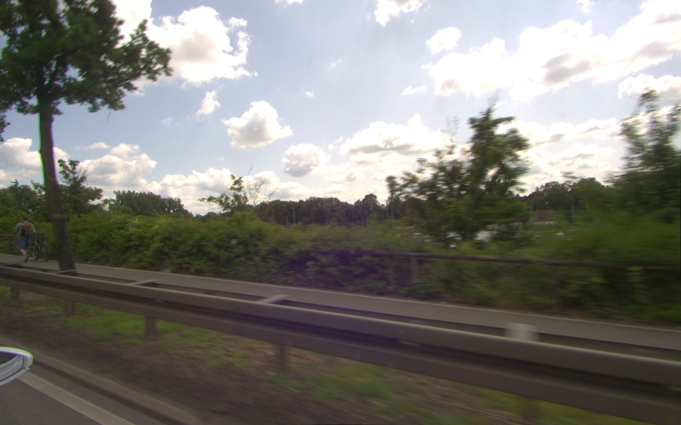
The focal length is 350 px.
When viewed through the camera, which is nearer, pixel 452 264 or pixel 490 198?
pixel 452 264

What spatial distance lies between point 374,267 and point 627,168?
5561mm

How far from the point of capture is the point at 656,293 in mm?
4868

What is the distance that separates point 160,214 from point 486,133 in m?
11.4

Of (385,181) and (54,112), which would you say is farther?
(385,181)

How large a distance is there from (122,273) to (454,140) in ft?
32.4

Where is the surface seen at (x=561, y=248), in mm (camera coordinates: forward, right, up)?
(6247, 3959, -516)

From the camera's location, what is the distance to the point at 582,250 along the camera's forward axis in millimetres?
5727

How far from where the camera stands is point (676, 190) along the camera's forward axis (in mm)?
6817

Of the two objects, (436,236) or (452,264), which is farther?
(436,236)

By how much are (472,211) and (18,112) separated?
9226 millimetres

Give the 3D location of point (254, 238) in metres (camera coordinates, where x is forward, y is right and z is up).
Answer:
(8.71, -2.17, -0.46)

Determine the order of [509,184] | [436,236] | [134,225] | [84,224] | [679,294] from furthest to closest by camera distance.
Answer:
[84,224] → [134,225] → [436,236] → [509,184] → [679,294]

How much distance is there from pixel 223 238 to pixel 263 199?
353 inches

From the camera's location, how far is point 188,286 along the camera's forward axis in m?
7.83

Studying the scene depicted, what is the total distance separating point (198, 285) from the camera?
7840mm

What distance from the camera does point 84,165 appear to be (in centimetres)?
2080

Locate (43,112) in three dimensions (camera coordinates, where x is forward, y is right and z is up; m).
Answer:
(5.98, -5.11, 1.77)

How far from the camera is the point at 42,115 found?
6.22m

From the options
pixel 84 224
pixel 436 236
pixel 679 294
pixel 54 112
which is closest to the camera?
pixel 679 294

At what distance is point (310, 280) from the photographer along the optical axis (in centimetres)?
767

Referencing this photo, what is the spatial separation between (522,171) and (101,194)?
22.3 meters

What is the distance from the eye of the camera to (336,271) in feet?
24.0
